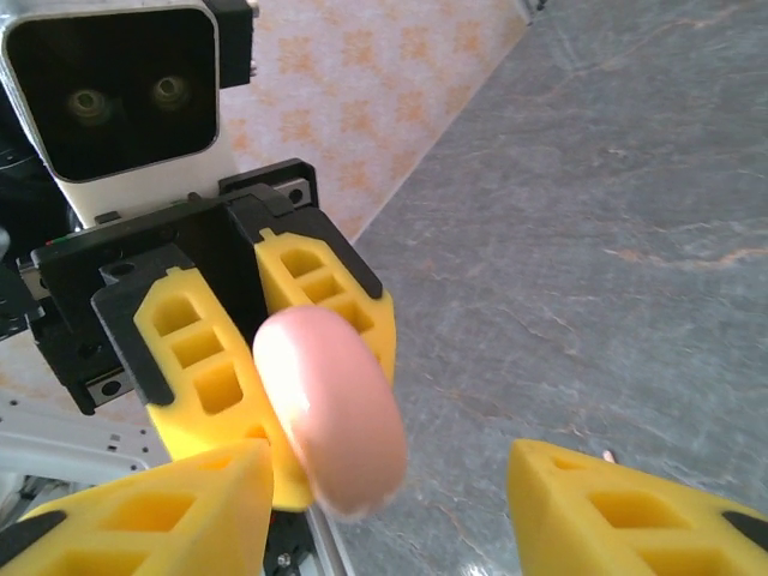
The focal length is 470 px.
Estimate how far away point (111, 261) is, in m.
0.131
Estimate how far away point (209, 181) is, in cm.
15.6
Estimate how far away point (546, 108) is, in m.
0.586
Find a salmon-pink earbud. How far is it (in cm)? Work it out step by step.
Location: (327, 387)
Edge pixels: (289, 308), (383, 505)
Apparent span = sqrt((383 - 289)^2 + (505 - 308)^2) = 218 px
True span: about 4.5 cm
Distance = focal length * true span / apparent span = 470 * 4.5 / 218 = 9.7 cm
